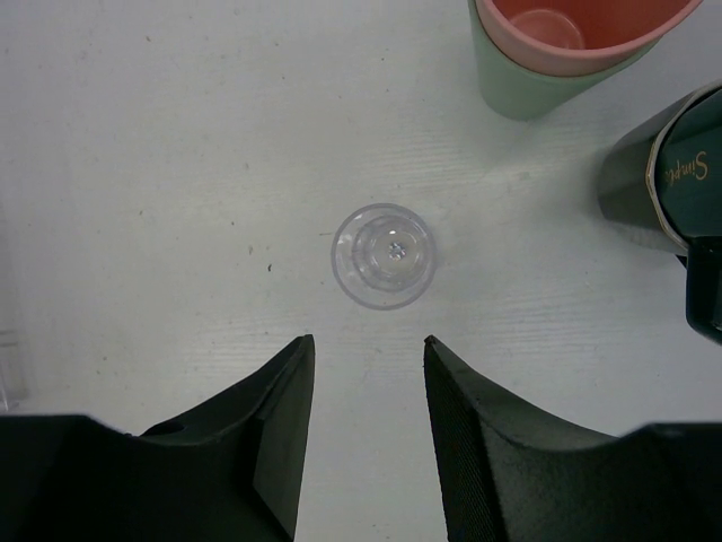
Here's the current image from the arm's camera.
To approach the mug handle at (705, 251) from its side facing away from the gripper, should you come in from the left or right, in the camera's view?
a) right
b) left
a
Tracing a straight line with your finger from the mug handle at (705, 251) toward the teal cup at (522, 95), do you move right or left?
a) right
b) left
b
